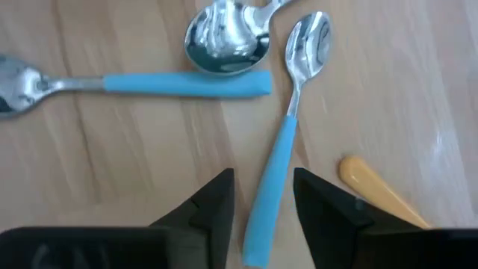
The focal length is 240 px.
The gripper's vertical error to the orange handle @ column 359, row 176, expressed in its own frame, is 0.026 m down.
The orange handle @ column 359, row 176 appears at a camera distance of 0.159 m.
The distance separating the silver spoon @ column 309, row 41 from the fingertips is 0.092 m.
